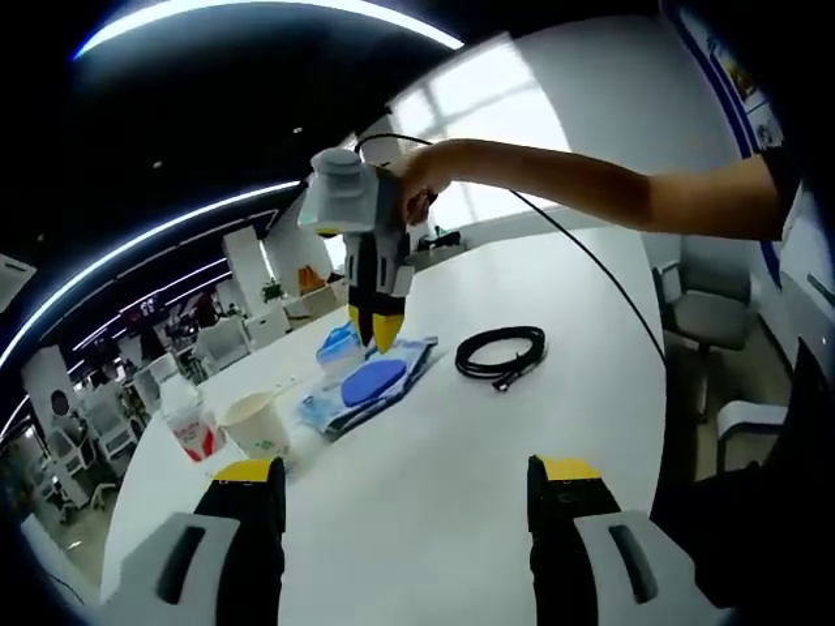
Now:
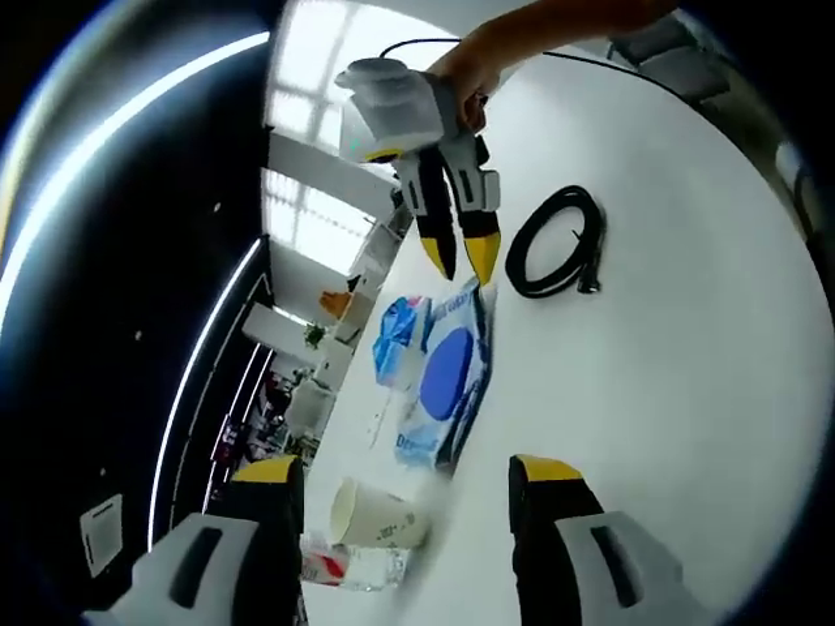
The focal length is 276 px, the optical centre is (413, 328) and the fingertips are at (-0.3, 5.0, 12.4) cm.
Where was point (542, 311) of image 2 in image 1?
[463, 383]
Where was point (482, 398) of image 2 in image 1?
[387, 407]
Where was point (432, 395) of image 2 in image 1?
[351, 388]
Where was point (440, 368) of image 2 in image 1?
[368, 375]
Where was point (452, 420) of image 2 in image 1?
[356, 408]
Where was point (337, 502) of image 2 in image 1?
[239, 403]
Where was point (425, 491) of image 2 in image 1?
[305, 441]
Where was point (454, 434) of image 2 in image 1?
[352, 416]
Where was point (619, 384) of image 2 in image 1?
[483, 443]
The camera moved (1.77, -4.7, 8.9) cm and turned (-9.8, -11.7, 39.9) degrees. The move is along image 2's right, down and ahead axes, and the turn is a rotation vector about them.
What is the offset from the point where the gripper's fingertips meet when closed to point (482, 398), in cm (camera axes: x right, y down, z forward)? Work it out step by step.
Match in image 1: (387, 407)
Lens distortion: small
Without the rotation = (387, 407) rotated by (9.8, 11.7, -39.9) degrees = (480, 342)
Disparity in y = 342 − 398 = -56 px
Pixels from centre = 342 − 328 = 14 px
Depth = (focal length × move down − pixels from centre × move ahead) ÷ disparity = (276 × (-4.7) − 14 × 8.9) ÷ (-56) = (-1297.2 − 124.6) ÷ (-56) = -1421.8 ÷ (-56) = 25.4 cm
Right of the camera ≈ 6.6 cm
Down from the camera ≈ 6.7 cm
From the fingertips = (right, down, depth) − fingertips = (6.6, 6.7, 25.4) − (-0.3, 5.0, 12.4) = (6.9, 1.7, 13.0) cm
Would closing now pinch that exact spot? no
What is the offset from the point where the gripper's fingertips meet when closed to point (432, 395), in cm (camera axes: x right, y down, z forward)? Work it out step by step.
Match in image 1: (351, 388)
Lens distortion: small
Without the rotation = (351, 388) rotated by (9.8, 11.7, -39.9) degrees = (440, 349)
Disparity in y = 349 − 395 = -46 px
Pixels from centre = 349 − 328 = 21 px
Depth = (focal length × move down − pixels from centre × move ahead) ÷ disparity = (276 × (-4.7) − 21 × 8.9) ÷ (-46) = (-1297.2 − 186.9) ÷ (-46) = -1484.1 ÷ (-46) = 32.3 cm
Right of the camera ≈ 2.3 cm
Down from the camera ≈ 8.0 cm
From the fingertips = (right, down, depth) − fingertips = (2.3, 8.0, 32.3) − (-0.3, 5.0, 12.4) = (2.6, 3.0, 19.9) cm
Would closing now pinch that exact spot? no
